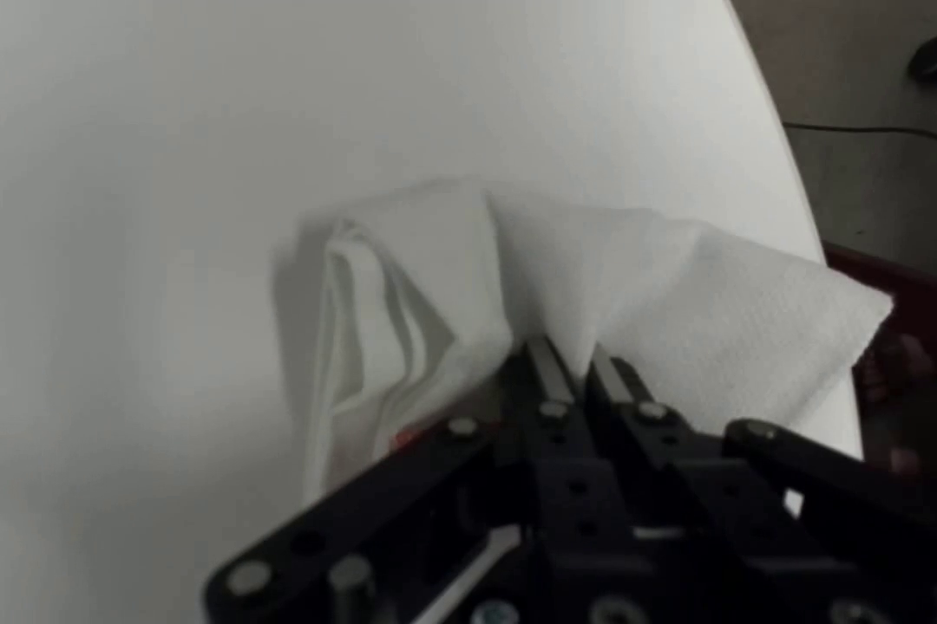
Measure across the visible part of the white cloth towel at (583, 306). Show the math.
True size: about 13.2 cm
Opposite edges: (318, 349), (828, 268)
Apparent size = sqrt((828 - 318)^2 + (349 - 268)^2) = 516 px
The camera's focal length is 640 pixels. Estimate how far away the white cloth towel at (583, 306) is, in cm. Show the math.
Distance = focal length * true size / apparent size = 640 * 13.2 / 516 = 16.4 cm
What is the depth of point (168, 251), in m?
0.151
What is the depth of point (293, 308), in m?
0.160
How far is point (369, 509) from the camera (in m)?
0.097
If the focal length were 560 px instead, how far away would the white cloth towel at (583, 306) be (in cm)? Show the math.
Distance = focal length * true size / apparent size = 560 * 13.2 / 516 = 14.3 cm
